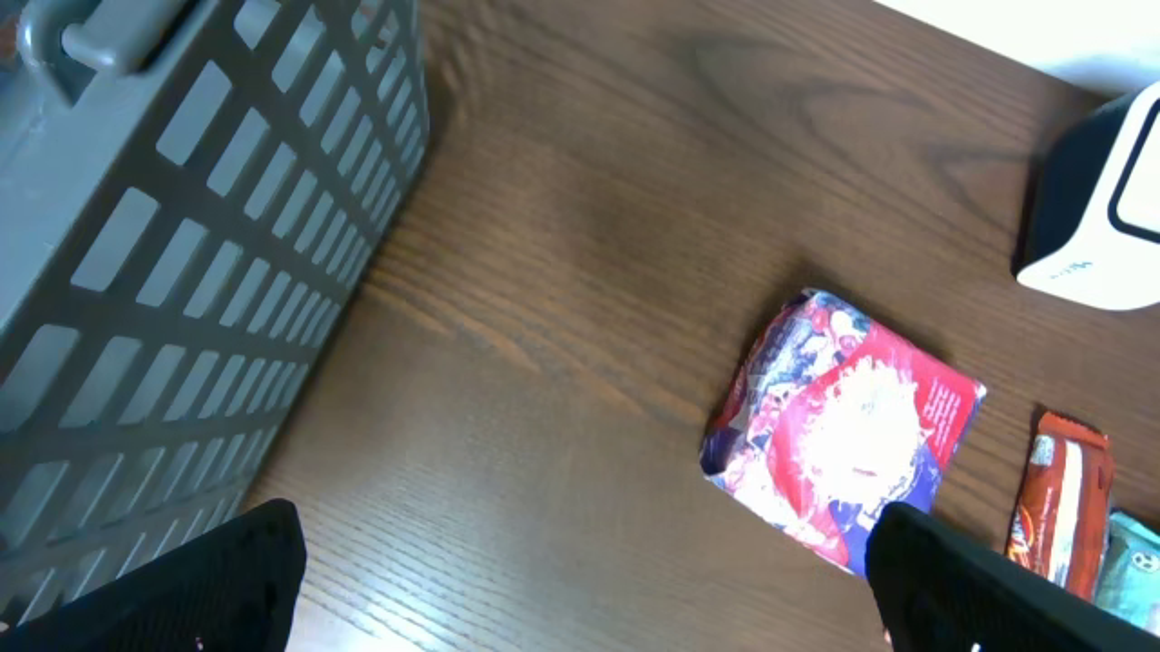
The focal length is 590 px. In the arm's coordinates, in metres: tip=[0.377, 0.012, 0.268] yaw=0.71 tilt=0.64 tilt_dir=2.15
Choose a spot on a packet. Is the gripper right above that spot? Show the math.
Packet: at (1061, 508)
Spot straight below the gripper: (535, 459)
Offset right in the picture: about 0.332 m
Offset up in the picture: about -0.027 m
Picture right, in the arm's axes = (cos(yaw), sin(yaw)) = (cos(0.71), sin(0.71)) = (0.758, 0.652)
Picture up, in the arm's axes = (-sin(yaw), cos(yaw)) = (-0.652, 0.758)
Move = offset right * picture right + offset up * picture up = 0.332 * (0.758, 0.652) + (-0.027) * (-0.652, 0.758) = (0.269, 0.196) m
Goal = tip + move = (0.377, 0.012) + (0.269, 0.196) = (0.646, 0.208) m
Length of the move = sqrt(0.269^2 + 0.196^2) = 0.333 m
Lined up (within 0.02 m)? 0.333 >= 0.02, so no
